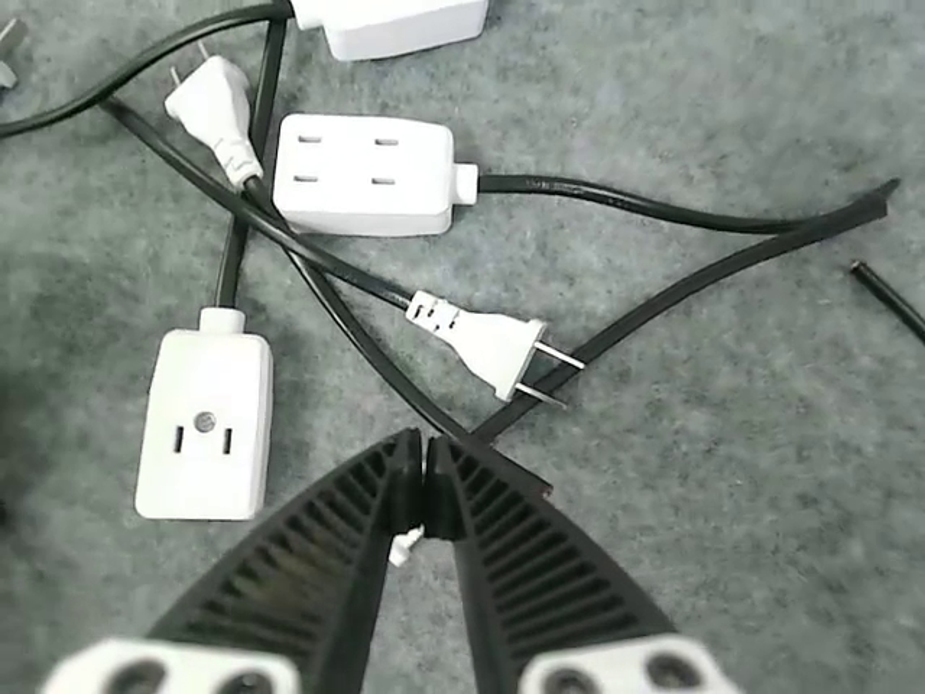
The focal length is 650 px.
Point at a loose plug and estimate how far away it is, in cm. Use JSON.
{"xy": [492, 344], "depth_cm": 18.2}
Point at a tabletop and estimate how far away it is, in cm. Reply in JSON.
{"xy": [752, 433], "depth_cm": 18.6}
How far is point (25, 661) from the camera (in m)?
0.182
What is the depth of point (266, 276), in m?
0.198
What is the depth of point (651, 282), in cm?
19.4
